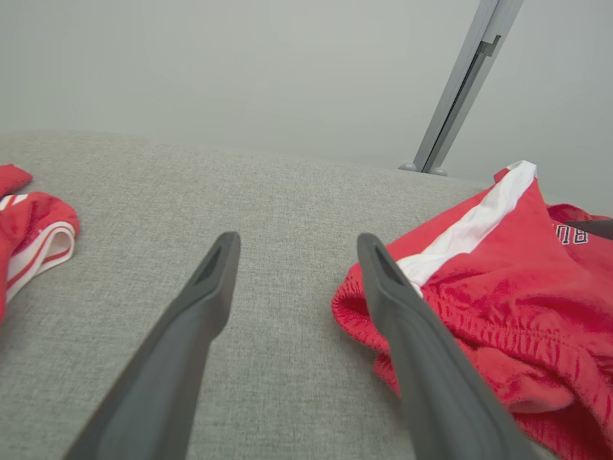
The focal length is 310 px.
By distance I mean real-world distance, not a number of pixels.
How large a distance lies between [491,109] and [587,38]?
183 millimetres

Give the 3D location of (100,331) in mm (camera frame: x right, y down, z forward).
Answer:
(-103, 51, 154)

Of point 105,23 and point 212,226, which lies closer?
point 212,226

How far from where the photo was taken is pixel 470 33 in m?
0.510

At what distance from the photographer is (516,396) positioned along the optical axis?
12.3cm

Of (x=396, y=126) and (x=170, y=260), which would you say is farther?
(x=396, y=126)

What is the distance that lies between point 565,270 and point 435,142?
0.528 m

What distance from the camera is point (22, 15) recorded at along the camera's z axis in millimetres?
493

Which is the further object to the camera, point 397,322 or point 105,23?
point 105,23

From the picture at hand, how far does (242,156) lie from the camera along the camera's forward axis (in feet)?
1.091

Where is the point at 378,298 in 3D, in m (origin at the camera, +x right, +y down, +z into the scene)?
(0.019, 0.018, 0.082)

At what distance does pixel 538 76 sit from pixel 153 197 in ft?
2.209

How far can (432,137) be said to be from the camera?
2.073 ft

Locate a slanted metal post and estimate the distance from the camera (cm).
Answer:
(463, 89), 57.9 cm

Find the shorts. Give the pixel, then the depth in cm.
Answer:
(540,306), 15.3 cm

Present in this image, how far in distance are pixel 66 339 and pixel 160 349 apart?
0.123m

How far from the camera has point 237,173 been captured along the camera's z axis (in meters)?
0.298

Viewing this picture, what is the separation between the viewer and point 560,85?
21.79 inches

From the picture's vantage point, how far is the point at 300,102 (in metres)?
0.587
